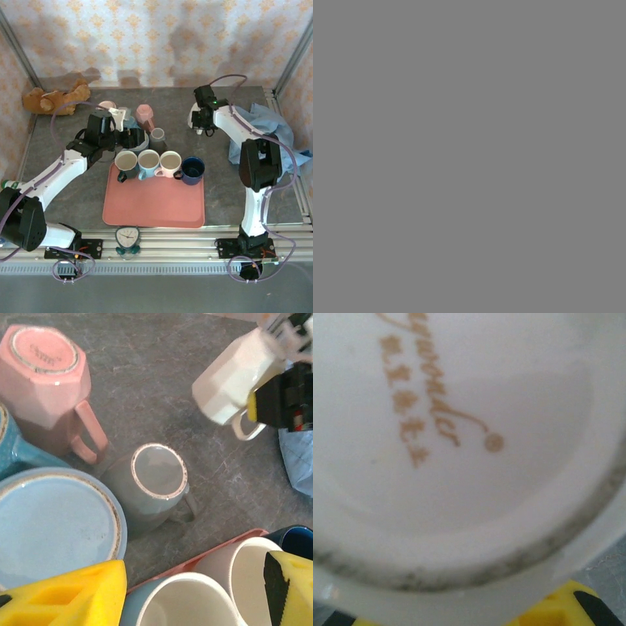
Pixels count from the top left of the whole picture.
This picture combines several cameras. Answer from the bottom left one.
Input: For alignment with the white faceted ceramic mug near (229,375), what lateral step should the arm take? Roughly is fine. Tell me briefly.
Output: 4 centimetres to the right or so.
Input: to get to the upside-down pink mug near (41,378), which way does the gripper go and how far on each axis
Roughly is fine. Reply in plain English.
Output: 12 centimetres to the left, 5 centimetres up and 13 centimetres forward in the gripper frame.
Input: Would you say the upside-down grey mug near (156,483) is less than 6 centimetres from the gripper's fingertips? Yes or no?
Output: No.
Input: Along the gripper's forward direction, how far do the fingertips have left to the white faceted ceramic mug near (229,375)? Roughly is fine. Tell me briefly.
Output: 26 centimetres more.
Input: Work out whether, in its camera frame, the gripper shifts up or down to point straight at the white faceted ceramic mug near (229,375). Tell me briefly.
Output: Up, toward the white faceted ceramic mug near (229,375).
